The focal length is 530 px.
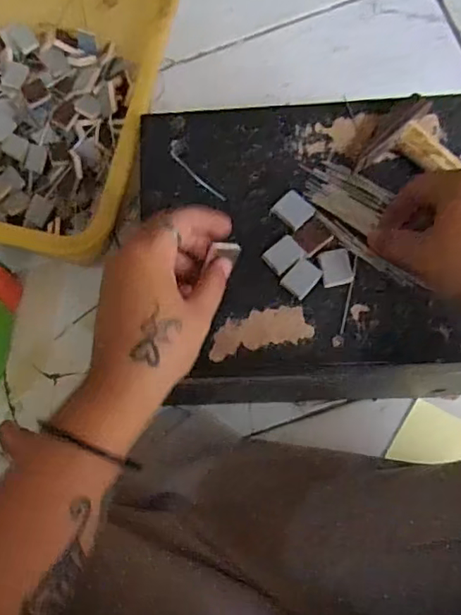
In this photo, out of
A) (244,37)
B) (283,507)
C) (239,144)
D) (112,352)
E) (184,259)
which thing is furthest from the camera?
(244,37)

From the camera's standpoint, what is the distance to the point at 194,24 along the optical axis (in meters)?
0.636

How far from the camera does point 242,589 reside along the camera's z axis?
1.155ft

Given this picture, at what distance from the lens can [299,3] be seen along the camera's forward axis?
64.8 cm

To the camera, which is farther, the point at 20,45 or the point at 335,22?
the point at 335,22

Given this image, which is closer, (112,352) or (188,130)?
(112,352)

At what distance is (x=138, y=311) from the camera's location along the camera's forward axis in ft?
0.932

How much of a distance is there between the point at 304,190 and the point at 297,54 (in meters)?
0.266

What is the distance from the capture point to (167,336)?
0.283m

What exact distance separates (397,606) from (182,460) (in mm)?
192

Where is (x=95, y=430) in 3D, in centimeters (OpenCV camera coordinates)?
(-7.1, 6.4, 26.3)

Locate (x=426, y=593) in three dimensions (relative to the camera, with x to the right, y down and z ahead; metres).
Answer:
(0.127, 0.186, 0.328)

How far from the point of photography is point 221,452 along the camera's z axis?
0.440 meters

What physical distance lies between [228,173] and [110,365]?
202mm

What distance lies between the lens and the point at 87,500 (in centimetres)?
24.7

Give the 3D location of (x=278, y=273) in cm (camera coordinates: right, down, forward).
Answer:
(3.3, -2.1, 39.5)

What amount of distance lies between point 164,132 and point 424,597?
38.1 centimetres

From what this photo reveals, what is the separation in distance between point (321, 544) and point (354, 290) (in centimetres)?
18.4

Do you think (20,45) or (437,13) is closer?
(20,45)

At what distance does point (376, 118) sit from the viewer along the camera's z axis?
0.439 m

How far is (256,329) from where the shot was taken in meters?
0.385

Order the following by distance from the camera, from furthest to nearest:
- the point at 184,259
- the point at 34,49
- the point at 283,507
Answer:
1. the point at 34,49
2. the point at 283,507
3. the point at 184,259

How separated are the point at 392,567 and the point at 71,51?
0.548m
